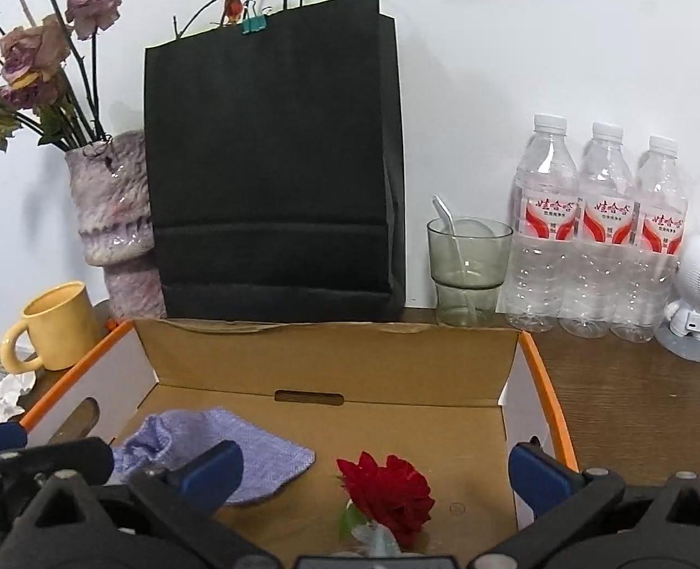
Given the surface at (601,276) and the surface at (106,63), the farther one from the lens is the surface at (106,63).
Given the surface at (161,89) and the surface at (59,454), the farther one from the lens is the surface at (161,89).
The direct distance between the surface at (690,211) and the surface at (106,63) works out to 78.6 cm.
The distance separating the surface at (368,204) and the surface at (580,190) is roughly 20.8 cm.
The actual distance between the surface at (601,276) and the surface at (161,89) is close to 48.7 cm.
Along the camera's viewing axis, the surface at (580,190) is 34.7 cm out.
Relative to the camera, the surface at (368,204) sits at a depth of 33.5 cm.
